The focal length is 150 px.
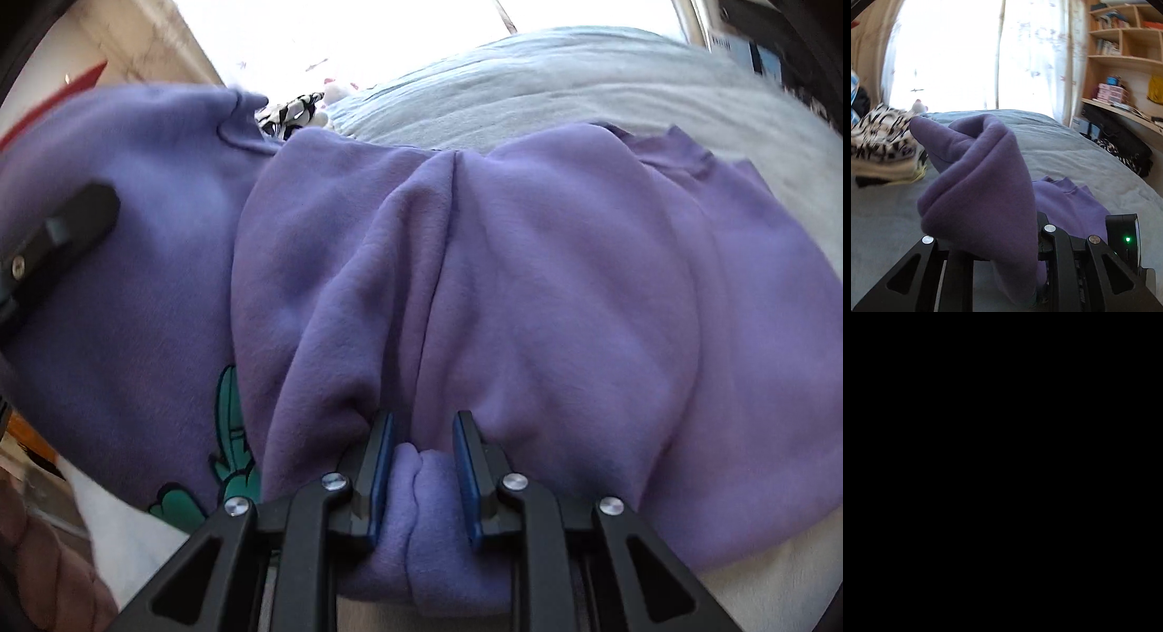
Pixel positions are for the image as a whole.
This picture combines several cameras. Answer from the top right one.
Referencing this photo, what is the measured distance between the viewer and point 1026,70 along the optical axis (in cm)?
115.5

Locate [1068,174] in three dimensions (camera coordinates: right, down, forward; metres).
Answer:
(0.216, 0.064, 0.486)

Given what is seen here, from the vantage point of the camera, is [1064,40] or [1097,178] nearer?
[1097,178]

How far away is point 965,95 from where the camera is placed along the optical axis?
119.2 cm

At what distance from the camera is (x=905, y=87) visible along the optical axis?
39.81 inches

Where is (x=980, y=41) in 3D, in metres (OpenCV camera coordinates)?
(-0.222, -0.964, 0.954)

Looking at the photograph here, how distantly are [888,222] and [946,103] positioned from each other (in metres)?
1.181

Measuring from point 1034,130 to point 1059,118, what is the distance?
2.119 feet

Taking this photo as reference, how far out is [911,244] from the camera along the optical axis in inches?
7.26

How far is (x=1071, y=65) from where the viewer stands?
1.120 meters

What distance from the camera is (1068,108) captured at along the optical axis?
1.330 metres

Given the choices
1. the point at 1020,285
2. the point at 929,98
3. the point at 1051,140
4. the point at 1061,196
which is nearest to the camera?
the point at 1020,285

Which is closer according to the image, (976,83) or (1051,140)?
(1051,140)

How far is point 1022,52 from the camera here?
1051 millimetres

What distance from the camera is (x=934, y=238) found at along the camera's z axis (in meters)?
0.065

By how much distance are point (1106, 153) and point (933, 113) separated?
1.247 m

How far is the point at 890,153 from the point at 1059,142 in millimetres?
732
